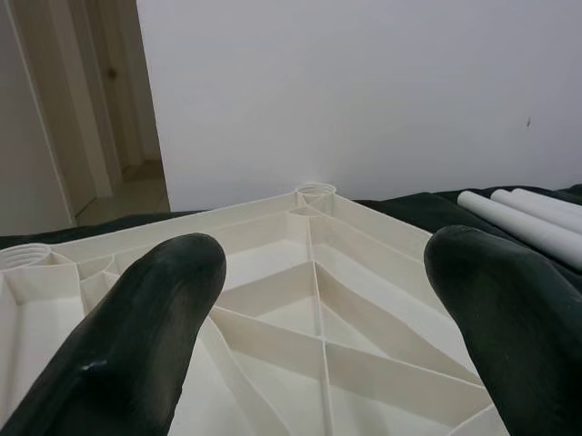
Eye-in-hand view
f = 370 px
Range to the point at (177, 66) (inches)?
around 16.3 inches
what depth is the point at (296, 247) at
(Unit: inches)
around 14.7 inches
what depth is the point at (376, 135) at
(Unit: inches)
around 19.0 inches
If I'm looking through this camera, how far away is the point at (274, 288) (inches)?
around 11.0 inches
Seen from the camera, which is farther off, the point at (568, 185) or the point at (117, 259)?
the point at (568, 185)
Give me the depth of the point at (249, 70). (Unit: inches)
around 16.8 inches
